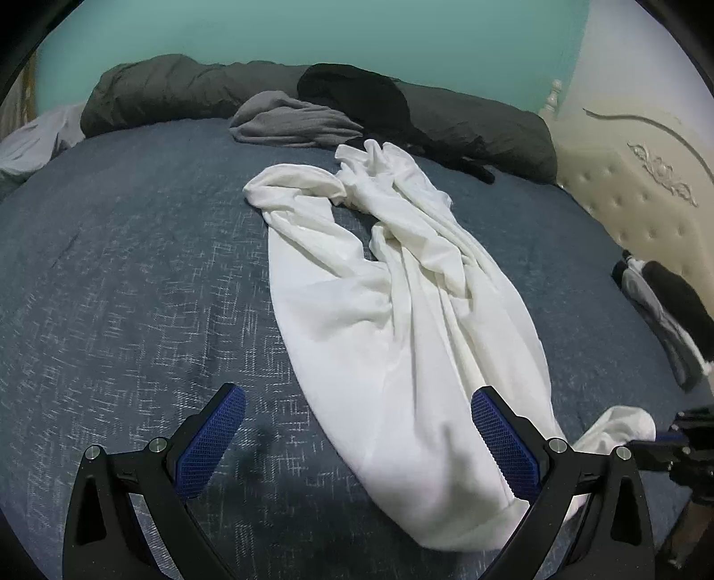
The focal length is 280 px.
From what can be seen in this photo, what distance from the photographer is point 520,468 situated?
6.3 centimetres

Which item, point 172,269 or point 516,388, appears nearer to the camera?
point 516,388

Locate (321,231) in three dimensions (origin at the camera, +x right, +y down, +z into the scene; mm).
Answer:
(-36, -71, 263)

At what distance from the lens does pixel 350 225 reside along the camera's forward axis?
30.9cm

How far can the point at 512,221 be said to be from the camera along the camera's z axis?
0.468 m

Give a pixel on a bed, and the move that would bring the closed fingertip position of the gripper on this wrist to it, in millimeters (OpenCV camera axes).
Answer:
(133,290), offset (-187, -46, 43)

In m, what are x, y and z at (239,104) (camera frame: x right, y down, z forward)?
(-0.338, -0.570, 0.578)

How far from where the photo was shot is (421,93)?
27.38 inches

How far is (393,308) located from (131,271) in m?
0.236

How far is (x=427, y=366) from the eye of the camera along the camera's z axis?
0.180 m

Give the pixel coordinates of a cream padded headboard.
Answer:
[633, 178]

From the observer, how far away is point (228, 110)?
585mm

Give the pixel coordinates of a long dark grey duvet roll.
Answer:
(178,84)

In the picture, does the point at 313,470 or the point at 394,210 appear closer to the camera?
the point at 313,470

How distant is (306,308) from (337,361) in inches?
1.80

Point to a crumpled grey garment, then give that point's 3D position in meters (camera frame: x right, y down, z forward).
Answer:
[290,120], at (-0.138, -0.377, 0.462)

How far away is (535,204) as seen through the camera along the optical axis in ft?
2.094

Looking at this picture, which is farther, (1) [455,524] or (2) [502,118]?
(2) [502,118]

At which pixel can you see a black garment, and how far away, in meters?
(357, 93), 0.568 meters

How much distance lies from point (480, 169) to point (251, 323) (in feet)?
2.510

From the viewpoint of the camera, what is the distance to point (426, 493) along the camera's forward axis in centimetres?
12.5
